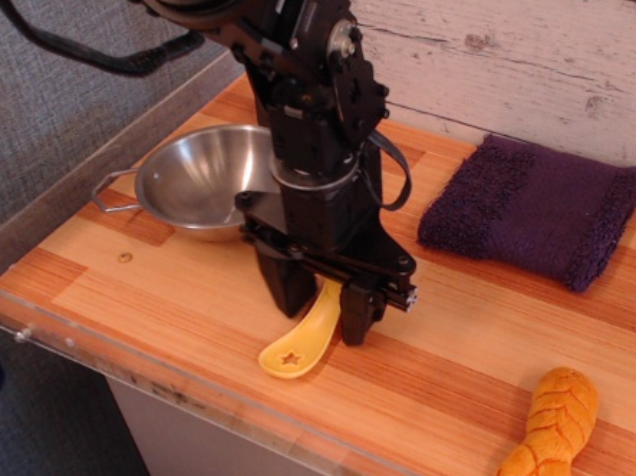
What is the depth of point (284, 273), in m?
0.452
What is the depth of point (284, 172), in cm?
38.7
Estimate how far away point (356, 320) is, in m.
0.436
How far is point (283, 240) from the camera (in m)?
0.446
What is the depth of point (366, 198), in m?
0.426
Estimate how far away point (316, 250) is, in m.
0.418
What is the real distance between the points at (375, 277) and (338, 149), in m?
0.070
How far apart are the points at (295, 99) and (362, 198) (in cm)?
6.9
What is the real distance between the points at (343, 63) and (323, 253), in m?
0.105
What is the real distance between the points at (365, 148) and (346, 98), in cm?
5.0
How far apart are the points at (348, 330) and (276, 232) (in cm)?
6.2
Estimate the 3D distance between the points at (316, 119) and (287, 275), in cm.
11.8
